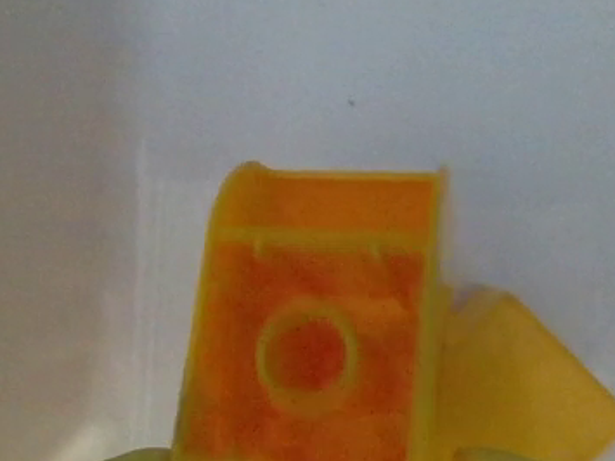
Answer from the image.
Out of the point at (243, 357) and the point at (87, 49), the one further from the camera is the point at (87, 49).
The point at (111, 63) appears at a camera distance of 15.1 cm.
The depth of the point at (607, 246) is 15.3 cm.
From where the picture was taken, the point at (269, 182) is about 9.8 cm away.
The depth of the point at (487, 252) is 15.6 cm.
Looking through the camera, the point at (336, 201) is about 9.5 cm away.
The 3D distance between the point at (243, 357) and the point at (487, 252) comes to 8.2 cm.
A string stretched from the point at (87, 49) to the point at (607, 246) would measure 12.1 cm.
